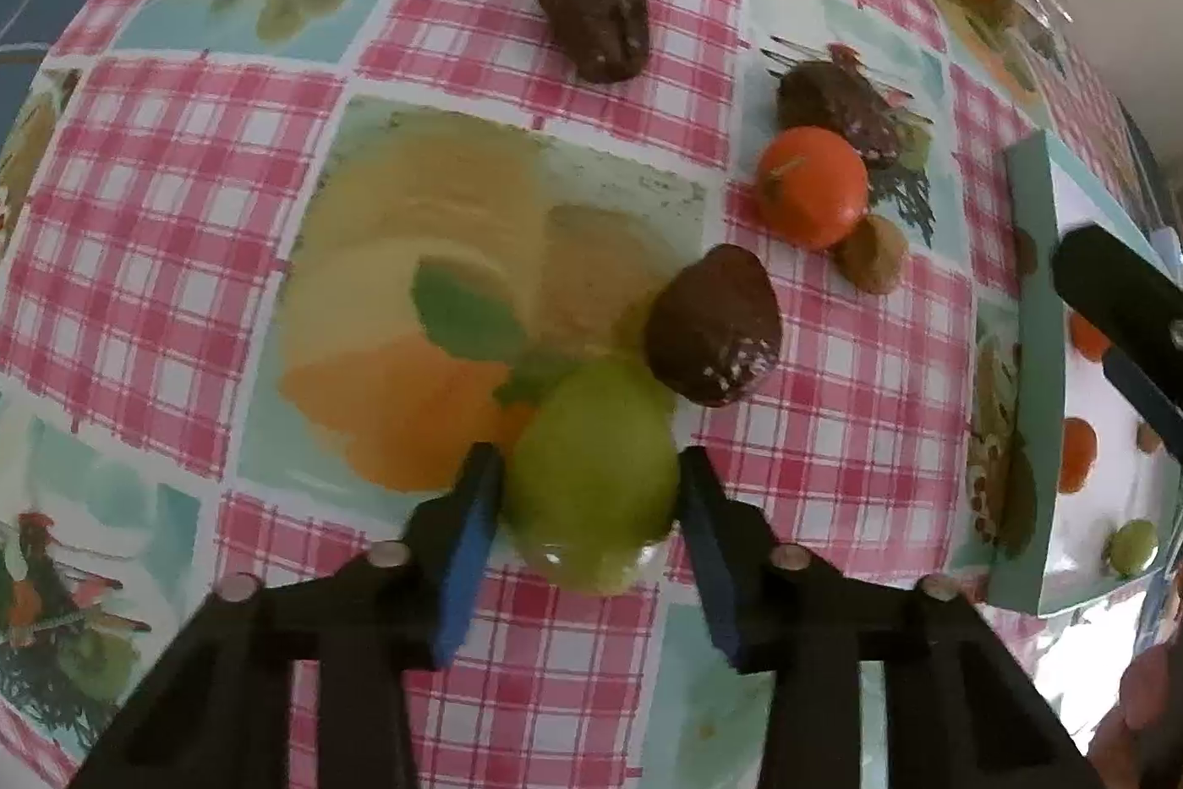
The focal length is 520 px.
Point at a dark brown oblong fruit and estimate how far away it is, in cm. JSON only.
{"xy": [712, 330], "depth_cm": 11.5}
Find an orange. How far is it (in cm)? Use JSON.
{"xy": [811, 177], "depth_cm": 12.8}
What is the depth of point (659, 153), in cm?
15.1
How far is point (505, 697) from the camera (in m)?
0.11
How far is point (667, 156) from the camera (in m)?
0.15
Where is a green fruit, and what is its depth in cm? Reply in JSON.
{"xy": [590, 483], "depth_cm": 10.3}
